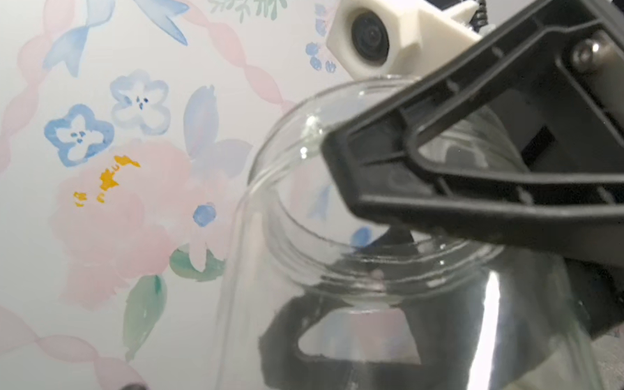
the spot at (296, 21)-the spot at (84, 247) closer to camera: the spot at (84, 247)
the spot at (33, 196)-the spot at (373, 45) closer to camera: the spot at (373, 45)
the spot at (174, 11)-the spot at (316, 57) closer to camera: the spot at (174, 11)
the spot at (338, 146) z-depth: 7.3 cm
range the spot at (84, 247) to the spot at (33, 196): 7.1 cm
